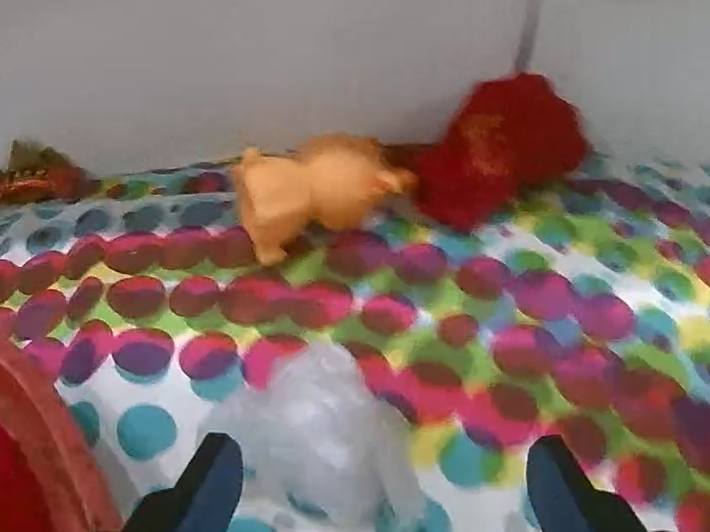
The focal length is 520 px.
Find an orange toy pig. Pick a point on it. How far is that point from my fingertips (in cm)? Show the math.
Where the fingertips would meet: pixel (381, 436), depth: about 13.1 cm
Orange toy pig: pixel (332, 180), depth: about 22.3 cm
Ahead = object depth - fingertip depth = 22.3 - 13.1 = 9.2 cm
Right of the fingertips: about -2.2 cm
Down from the fingertips: about -8.8 cm
Total distance = sqrt(ahead^2 + right^2 + down^2) = sqrt(9.2^2 + (-2.2)^2 + (-8.8)^2) = 12.9 cm
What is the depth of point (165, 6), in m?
0.227
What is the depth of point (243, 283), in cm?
23.2
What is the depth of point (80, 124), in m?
0.273
